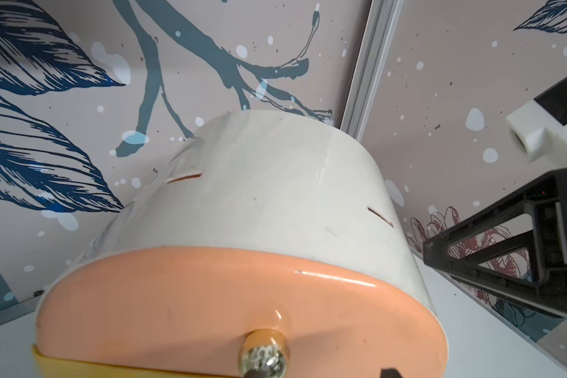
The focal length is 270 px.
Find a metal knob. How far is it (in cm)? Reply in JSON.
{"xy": [263, 355], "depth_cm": 9.3}
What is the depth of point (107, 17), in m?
0.28
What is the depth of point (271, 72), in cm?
45.2
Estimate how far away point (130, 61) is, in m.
0.31
